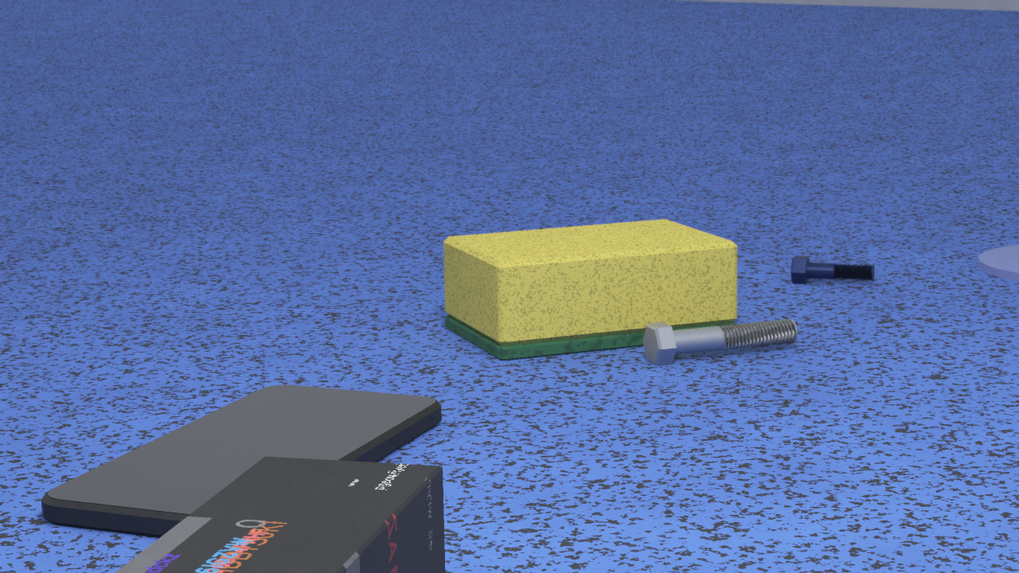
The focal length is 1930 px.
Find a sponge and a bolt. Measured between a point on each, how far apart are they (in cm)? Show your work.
Sponge: at (585, 286), depth ≈ 78.6 cm
Bolt: at (712, 338), depth ≈ 77.3 cm
Offset in the image plane ≈ 5.5 cm
Depth offset = 78.6 − 77.3 = 1.3 cm
Straight-line distance = √(offset in the image plane² + depth offset²) = √(5.5² + 1.3²) = 5.7 cm
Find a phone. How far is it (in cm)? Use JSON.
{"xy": [230, 448], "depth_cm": 63.0}
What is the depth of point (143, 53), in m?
2.495
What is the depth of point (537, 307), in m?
0.780
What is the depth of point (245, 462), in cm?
61.4
